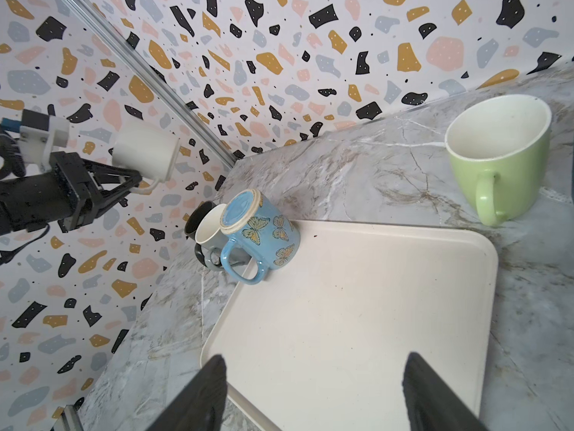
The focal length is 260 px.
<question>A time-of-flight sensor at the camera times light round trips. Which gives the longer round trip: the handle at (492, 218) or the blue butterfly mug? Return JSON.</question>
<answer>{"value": "the blue butterfly mug"}</answer>
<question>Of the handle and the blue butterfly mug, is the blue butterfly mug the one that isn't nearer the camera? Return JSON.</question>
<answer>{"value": "yes"}</answer>
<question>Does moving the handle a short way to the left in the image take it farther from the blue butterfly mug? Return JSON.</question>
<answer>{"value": "no"}</answer>
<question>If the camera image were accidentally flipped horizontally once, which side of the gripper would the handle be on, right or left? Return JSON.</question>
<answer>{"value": "left"}</answer>
